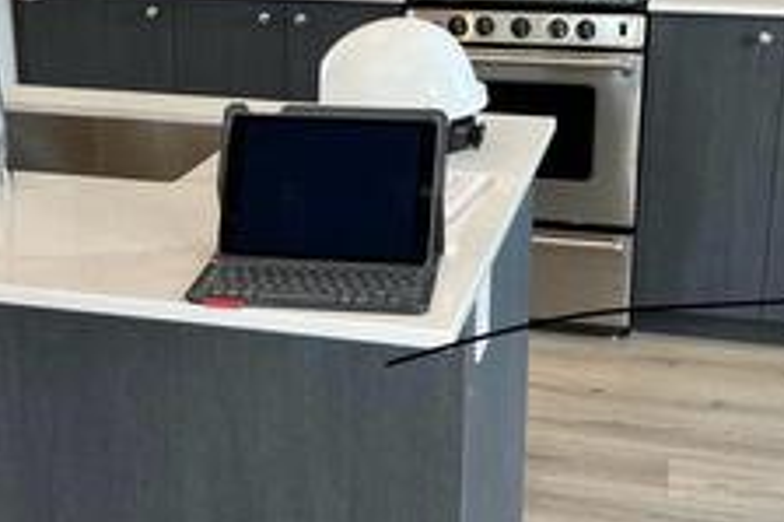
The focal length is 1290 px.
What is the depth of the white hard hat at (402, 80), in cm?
187.2
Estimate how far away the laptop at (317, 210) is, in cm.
157.3
